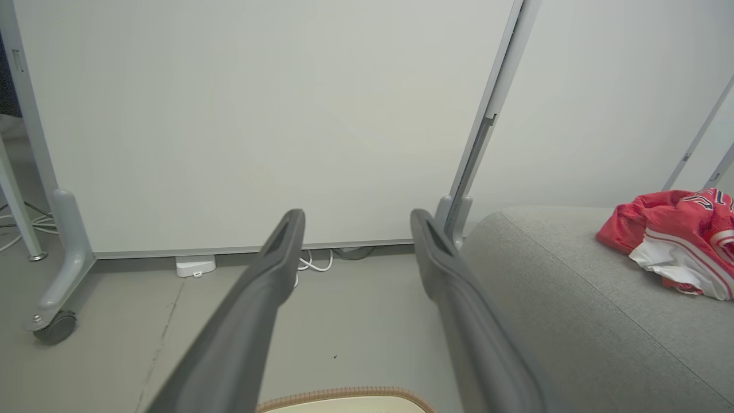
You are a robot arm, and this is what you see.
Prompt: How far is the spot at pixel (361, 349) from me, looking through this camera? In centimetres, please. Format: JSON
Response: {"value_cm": 62.0}

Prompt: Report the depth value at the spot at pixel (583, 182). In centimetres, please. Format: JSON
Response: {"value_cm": 102.1}

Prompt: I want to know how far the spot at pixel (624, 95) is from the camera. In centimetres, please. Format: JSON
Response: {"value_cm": 86.6}

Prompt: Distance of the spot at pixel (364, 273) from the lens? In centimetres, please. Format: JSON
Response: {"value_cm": 84.2}

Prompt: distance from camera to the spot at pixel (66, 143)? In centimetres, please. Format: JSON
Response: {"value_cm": 51.1}

